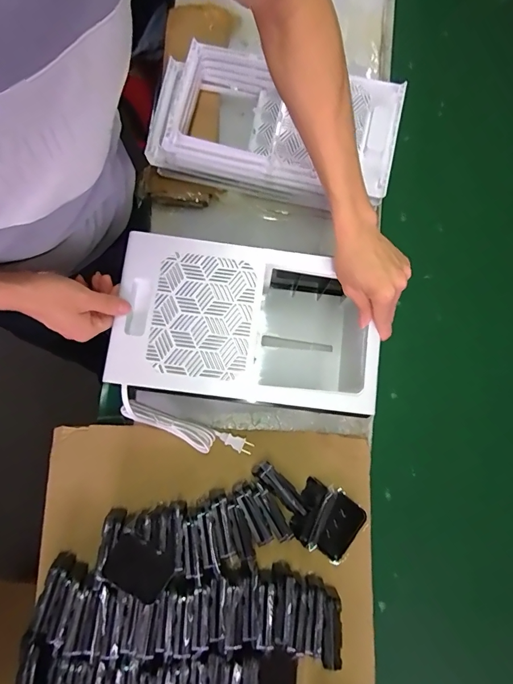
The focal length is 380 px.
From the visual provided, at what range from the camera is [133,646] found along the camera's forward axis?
0.50 metres

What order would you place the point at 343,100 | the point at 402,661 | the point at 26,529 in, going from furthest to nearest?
the point at 26,529 → the point at 402,661 → the point at 343,100

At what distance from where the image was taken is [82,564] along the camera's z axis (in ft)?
1.82

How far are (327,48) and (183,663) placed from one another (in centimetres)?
74.4

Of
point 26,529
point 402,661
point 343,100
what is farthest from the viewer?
point 26,529

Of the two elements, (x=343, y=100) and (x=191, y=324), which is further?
(x=191, y=324)

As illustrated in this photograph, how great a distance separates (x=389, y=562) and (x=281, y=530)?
0.21 metres

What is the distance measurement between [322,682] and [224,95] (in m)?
0.93

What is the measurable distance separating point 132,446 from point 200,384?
0.701 ft

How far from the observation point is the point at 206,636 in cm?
50.2

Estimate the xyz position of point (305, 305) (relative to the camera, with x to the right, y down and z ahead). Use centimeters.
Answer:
(8.4, -6.2, 65.1)

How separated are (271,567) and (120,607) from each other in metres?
0.21

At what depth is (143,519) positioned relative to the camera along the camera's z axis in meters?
0.53

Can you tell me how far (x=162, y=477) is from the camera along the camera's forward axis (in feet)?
1.95

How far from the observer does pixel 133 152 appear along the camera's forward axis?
1.785ft

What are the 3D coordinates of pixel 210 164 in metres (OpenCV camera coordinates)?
(-0.074, -0.285, 0.607)

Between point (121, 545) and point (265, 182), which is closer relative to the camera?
point (121, 545)

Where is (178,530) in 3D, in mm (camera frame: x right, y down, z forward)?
(-108, 261, 525)

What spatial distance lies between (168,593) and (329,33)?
0.68 metres

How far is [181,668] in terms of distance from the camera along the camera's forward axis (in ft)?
1.62

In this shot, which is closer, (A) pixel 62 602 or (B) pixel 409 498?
(A) pixel 62 602

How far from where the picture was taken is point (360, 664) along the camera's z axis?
0.53 m

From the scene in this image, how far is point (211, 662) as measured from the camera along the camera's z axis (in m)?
0.50
